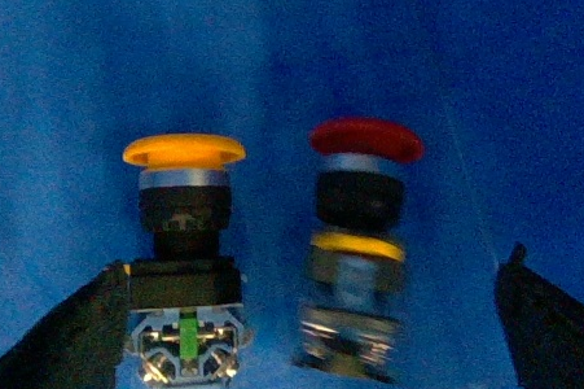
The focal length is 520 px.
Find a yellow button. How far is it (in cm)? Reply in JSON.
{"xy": [183, 152], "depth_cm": 16.4}
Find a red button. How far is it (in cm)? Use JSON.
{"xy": [365, 141], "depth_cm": 17.4}
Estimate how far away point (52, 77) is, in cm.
19.7
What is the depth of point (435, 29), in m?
0.218
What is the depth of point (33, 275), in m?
0.176
